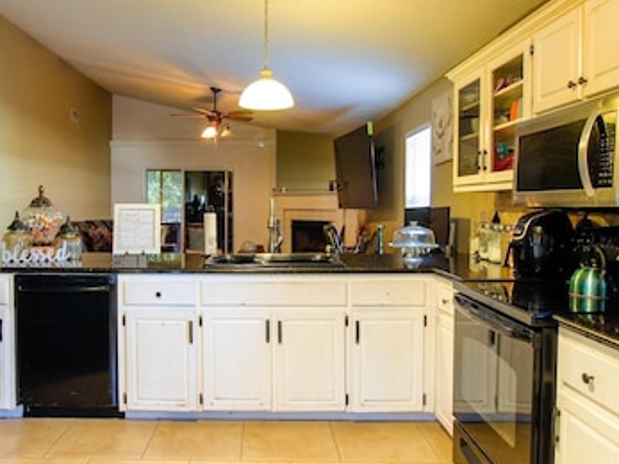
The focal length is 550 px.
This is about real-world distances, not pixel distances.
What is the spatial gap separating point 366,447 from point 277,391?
54 centimetres

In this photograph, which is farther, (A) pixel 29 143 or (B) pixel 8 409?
(A) pixel 29 143

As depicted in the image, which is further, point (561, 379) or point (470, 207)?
point (470, 207)

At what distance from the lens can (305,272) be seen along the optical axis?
2992mm

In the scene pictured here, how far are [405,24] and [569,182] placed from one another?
60.3 inches

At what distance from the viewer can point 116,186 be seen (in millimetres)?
8223

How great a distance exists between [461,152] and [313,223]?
4690mm

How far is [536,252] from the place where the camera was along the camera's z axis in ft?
8.53

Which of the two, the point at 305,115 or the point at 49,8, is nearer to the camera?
the point at 49,8

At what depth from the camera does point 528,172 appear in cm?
258

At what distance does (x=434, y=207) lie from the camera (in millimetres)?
4532

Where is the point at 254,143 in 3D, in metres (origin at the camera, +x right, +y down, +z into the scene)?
(-0.91, -1.41, 8.71)

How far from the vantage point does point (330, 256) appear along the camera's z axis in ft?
11.4

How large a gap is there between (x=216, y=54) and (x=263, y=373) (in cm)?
299

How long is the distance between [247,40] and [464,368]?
2898mm

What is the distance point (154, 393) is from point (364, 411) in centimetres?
117

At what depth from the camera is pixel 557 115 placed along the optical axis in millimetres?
2355

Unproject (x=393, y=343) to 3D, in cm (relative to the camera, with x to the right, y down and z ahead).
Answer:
(44, 61, 305)

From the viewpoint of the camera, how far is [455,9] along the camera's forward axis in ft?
9.89

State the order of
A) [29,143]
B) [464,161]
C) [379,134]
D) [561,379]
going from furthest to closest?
[379,134], [29,143], [464,161], [561,379]

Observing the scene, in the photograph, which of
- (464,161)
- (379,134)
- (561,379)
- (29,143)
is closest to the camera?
(561,379)

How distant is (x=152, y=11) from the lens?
3.80m

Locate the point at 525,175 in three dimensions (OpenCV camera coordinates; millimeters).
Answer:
(964, -254, 2608)
